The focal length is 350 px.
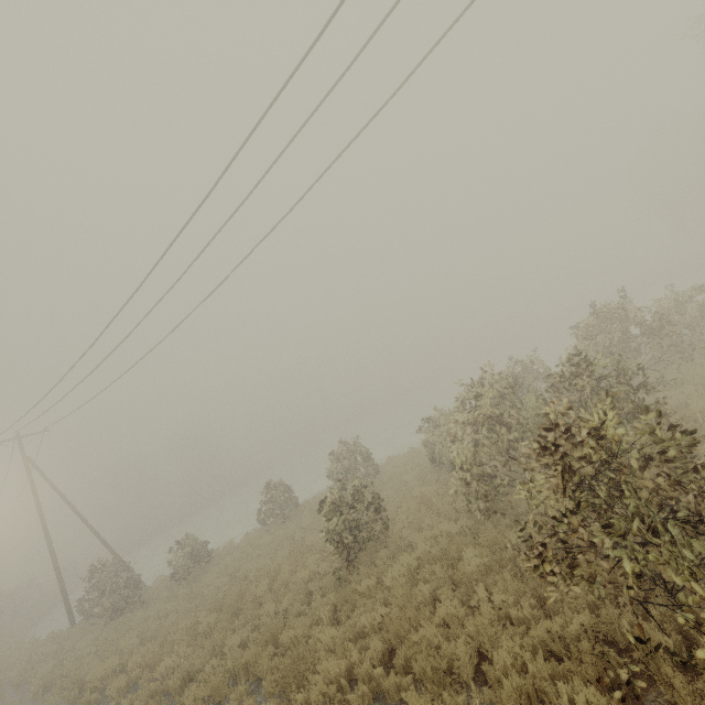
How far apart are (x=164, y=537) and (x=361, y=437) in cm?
2824

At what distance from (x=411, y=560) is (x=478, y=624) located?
3296mm

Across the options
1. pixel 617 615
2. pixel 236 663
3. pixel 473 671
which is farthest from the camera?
pixel 236 663

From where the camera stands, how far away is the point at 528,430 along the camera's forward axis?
31.2 feet

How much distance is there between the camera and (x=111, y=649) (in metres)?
13.4

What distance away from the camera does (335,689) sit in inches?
241

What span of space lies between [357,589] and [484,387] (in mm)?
6501

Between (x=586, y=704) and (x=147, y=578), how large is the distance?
30829 mm

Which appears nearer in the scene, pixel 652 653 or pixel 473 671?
pixel 652 653

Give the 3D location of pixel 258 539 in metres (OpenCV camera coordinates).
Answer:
(-4.88, 9.67, 18.25)

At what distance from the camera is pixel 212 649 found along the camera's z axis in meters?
9.72

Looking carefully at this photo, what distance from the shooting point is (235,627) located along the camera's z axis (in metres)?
10.8

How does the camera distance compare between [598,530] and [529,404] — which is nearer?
[598,530]

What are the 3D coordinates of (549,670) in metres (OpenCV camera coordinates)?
(2.76, 4.46, 4.95)

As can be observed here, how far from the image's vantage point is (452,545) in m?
8.53

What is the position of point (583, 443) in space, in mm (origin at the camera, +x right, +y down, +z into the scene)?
(3194, 1258, 4879)

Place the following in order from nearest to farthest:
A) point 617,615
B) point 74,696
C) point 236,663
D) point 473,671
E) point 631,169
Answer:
1. point 617,615
2. point 473,671
3. point 236,663
4. point 74,696
5. point 631,169

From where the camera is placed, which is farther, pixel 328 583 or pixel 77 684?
pixel 77 684

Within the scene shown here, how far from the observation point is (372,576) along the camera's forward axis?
358 inches

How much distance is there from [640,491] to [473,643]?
3580 millimetres

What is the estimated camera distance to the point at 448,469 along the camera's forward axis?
1413 centimetres
